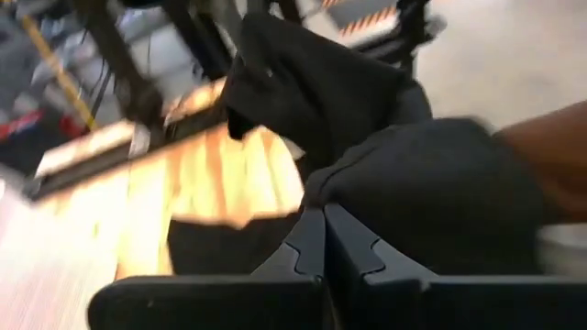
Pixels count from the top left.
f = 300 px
- Depth to pixel [331, 234], please.
A) 84mm
B) 23mm
C) 44mm
- A)
- Depth to pixel [556, 66], please.
A) 3193mm
B) 1520mm
C) 6708mm
D) 724mm
- B)
- Depth to pixel [114, 129], please.
A) 847mm
B) 502mm
- A)
- Depth to pixel [130, 263], please.
A) 1072mm
B) 532mm
- B)
- Depth to pixel [522, 57], please.
A) 804mm
B) 1624mm
- B)
- Depth to pixel [468, 100], please.
A) 1541mm
B) 1006mm
- A)
